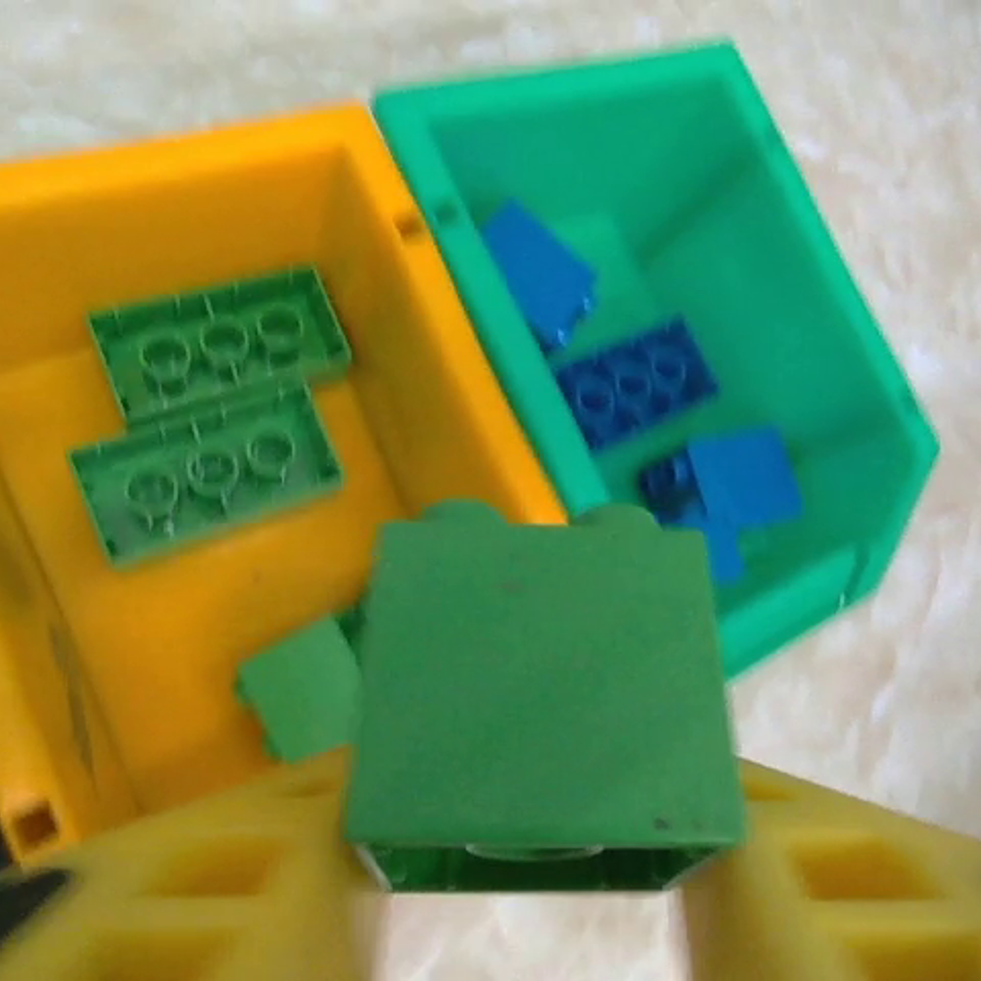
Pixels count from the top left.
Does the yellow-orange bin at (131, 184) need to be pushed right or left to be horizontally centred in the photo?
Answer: right
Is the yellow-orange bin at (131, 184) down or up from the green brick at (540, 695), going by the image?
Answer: up
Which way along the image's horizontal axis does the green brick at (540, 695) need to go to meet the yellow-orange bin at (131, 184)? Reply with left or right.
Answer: left
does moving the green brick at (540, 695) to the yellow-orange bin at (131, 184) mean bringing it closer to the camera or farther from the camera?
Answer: farther
